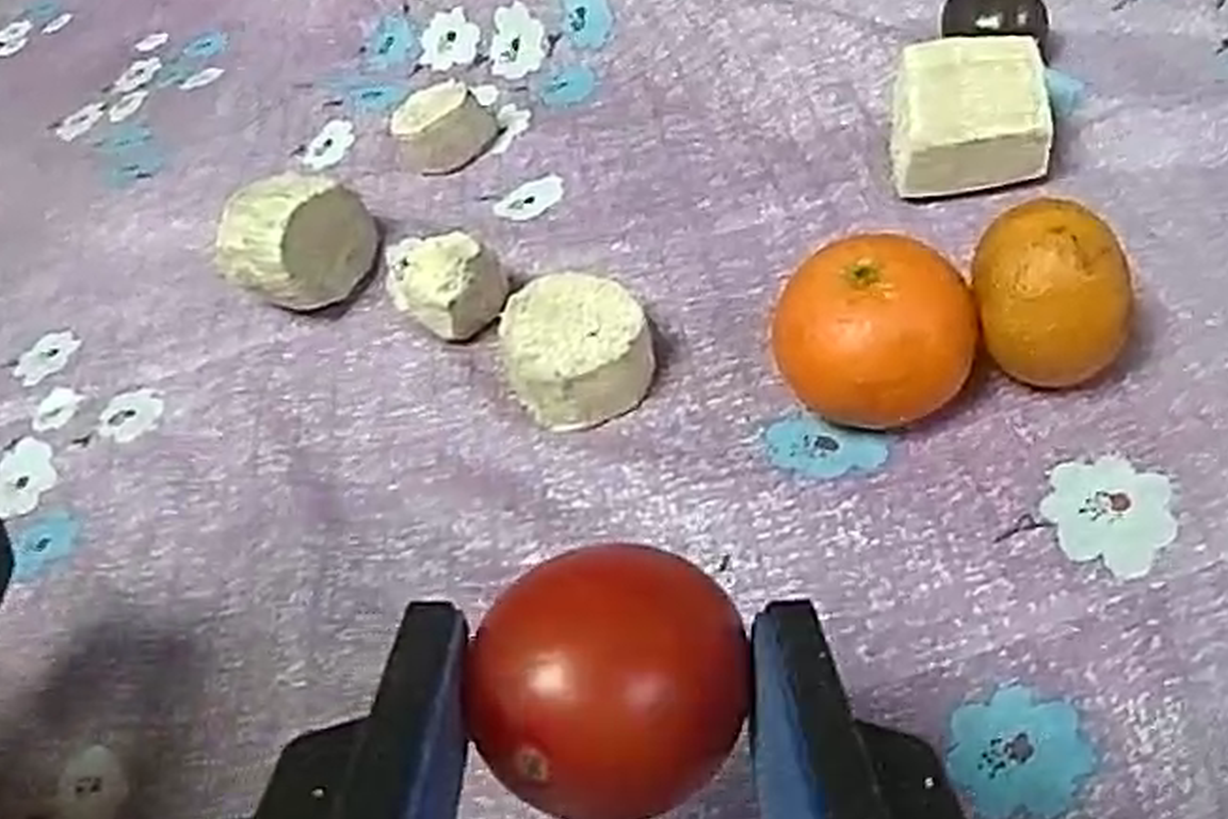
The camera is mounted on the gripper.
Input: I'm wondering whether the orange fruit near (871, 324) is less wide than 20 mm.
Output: No
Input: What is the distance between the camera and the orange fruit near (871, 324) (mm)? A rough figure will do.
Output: Around 187 mm
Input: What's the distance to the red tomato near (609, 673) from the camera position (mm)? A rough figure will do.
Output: Around 108 mm
